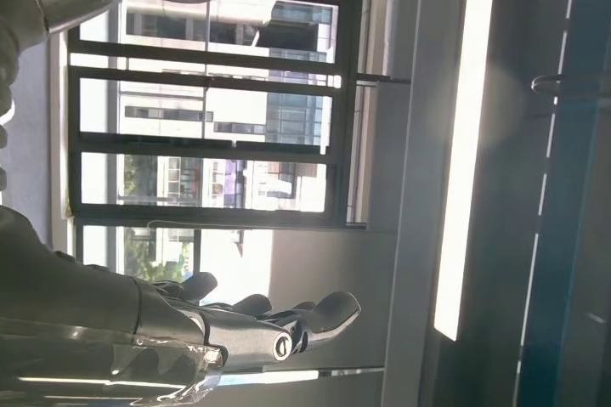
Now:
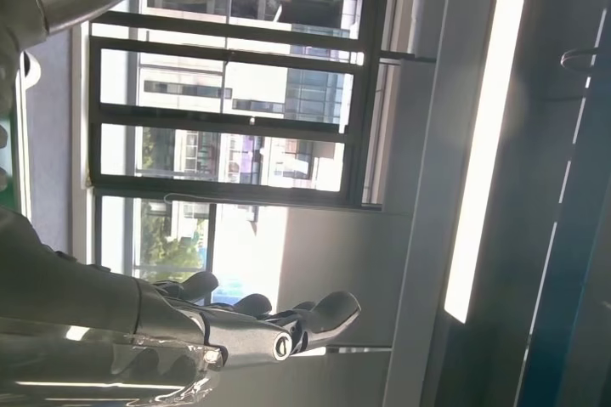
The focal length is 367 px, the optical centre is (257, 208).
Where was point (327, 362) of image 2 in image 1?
[321, 384]
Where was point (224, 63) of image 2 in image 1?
[205, 88]
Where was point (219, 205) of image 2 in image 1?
[204, 229]
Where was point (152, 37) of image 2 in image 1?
[132, 66]
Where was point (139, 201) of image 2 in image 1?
[122, 228]
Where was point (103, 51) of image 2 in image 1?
[82, 80]
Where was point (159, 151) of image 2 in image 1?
[141, 176]
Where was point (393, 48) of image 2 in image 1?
[368, 70]
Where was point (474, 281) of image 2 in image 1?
[462, 296]
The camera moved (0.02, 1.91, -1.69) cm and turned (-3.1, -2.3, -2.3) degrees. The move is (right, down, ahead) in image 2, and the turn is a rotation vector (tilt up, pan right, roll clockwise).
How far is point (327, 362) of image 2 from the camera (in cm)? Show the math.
Same point in image 1: (321, 384)
Lens distortion: small
With the camera's turn undone = (321, 384) rotated by (3.1, 2.3, 2.3) degrees = (328, 364)
Disparity in y = 364 - 362 = 2 px, too small to triangulate
Depth by eye ~ 288.6 cm
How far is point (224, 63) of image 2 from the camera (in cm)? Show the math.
Same point in image 1: (205, 88)
Lens distortion: small
With the camera's turn undone = (205, 88) rotated by (3.1, 2.3, 2.3) degrees = (224, 64)
Disparity in y = 64 - 63 = 1 px, too small to triangulate
Depth by eye ~ 277.1 cm
